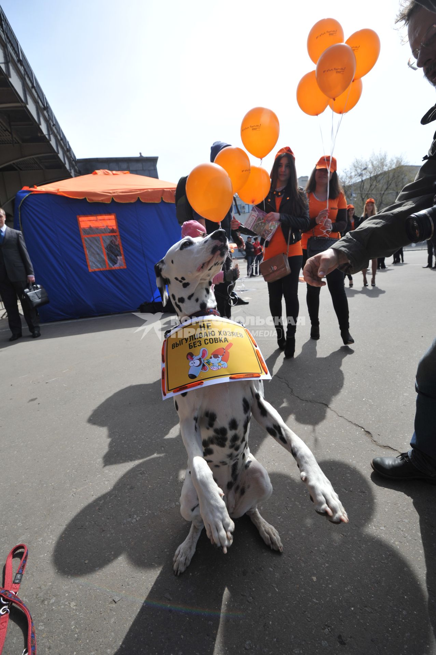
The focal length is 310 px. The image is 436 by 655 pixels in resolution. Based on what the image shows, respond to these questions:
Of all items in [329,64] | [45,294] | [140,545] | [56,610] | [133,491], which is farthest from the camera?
[45,294]

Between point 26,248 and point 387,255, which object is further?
point 26,248

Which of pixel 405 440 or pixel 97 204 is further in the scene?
pixel 97 204

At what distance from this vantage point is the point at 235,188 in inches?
142

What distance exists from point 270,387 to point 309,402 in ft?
1.61

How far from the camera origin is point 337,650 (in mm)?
1174

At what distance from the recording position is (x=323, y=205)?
13.1ft

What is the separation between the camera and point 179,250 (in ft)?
6.39

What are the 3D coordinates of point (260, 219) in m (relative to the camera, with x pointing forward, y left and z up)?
(3.69, -0.50, 1.29)

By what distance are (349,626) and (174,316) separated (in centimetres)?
630

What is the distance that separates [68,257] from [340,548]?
8393 mm

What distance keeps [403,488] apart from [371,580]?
0.67 metres

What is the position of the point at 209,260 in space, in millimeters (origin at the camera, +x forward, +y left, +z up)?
(1847, 51, 398)

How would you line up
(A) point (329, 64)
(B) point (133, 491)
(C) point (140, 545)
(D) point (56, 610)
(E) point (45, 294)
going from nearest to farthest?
1. (D) point (56, 610)
2. (C) point (140, 545)
3. (B) point (133, 491)
4. (A) point (329, 64)
5. (E) point (45, 294)

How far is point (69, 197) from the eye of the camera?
757cm

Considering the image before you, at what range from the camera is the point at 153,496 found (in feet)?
6.65

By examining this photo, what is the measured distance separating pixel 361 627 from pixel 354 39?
17.0 feet

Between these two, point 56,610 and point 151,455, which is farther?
point 151,455

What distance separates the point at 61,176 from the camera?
1595cm

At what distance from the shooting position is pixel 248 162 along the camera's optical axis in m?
3.50

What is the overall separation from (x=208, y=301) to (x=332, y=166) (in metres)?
3.01

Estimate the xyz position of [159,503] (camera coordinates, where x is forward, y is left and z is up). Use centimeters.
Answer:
(197, 37, -112)

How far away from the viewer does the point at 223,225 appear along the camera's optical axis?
346cm
